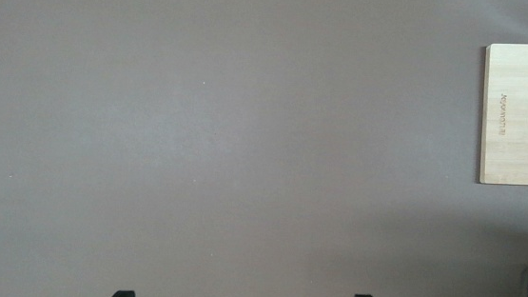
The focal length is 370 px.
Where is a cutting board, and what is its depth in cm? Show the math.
Position in the image: (526, 102)
Edges: (525, 45), (525, 184)
Apparent size = 184 - 45 = 139 px
True size ≈ 24.0 cm
Depth = focal length × true size / apparent size = 370 × 24.0 / 139 = 63.9 cm
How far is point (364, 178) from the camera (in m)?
0.656
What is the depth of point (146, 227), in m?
0.673
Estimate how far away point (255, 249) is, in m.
0.666
